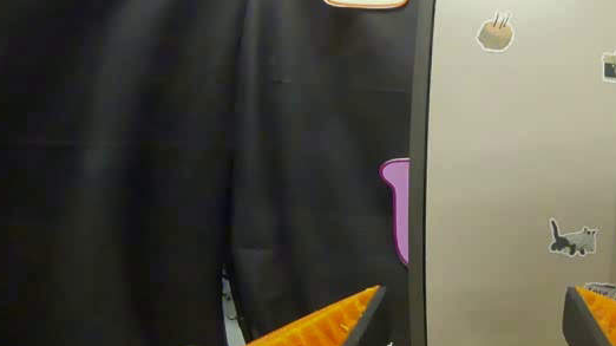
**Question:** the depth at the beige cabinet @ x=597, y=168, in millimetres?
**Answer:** The beige cabinet @ x=597, y=168 lies at roughly 287 millimetres from the camera.

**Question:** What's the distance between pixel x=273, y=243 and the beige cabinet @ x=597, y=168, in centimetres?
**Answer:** Taking depth into account, pixel x=273, y=243 and the beige cabinet @ x=597, y=168 are 64.4 centimetres apart.

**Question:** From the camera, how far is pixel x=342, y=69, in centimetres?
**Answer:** The camera is separated from pixel x=342, y=69 by 72.6 centimetres.

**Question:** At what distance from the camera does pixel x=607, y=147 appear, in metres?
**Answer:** Pixel x=607, y=147 appears at a camera distance of 0.280 metres.

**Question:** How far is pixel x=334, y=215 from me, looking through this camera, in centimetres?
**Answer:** The camera is separated from pixel x=334, y=215 by 77.9 centimetres.

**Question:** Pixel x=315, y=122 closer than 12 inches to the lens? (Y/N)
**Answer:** N

